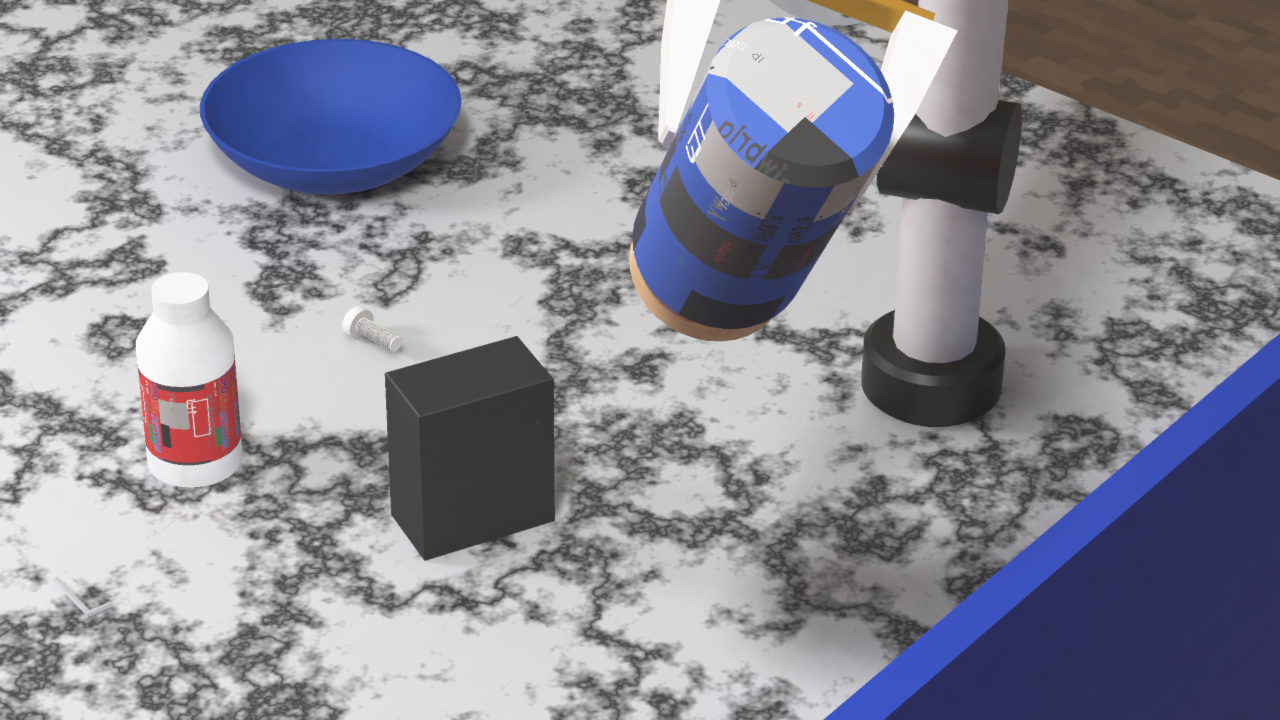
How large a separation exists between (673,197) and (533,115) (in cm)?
80.6

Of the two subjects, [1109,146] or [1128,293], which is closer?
[1128,293]

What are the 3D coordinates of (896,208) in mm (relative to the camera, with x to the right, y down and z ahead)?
(159, -94, 1946)

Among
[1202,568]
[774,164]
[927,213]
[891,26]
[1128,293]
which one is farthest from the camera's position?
[1128,293]

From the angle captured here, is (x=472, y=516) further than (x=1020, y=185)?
No

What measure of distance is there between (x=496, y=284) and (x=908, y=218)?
0.285 meters

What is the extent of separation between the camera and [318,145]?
1993 millimetres

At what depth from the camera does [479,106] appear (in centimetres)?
204.3

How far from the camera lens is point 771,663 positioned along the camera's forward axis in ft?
5.225

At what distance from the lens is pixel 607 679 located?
1.581 m

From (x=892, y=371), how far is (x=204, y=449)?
0.382 meters

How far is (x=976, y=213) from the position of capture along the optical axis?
66.92 inches

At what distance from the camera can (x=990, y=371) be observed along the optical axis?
1.749 meters

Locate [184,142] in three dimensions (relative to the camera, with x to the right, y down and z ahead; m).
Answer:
(-0.291, -0.139, 2.002)

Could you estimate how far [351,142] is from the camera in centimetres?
199.7

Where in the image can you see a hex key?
(79, 602)

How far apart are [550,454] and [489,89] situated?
0.465 meters

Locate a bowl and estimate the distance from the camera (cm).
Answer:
(331, 113), 202.0 cm

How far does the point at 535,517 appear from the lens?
1.677 metres
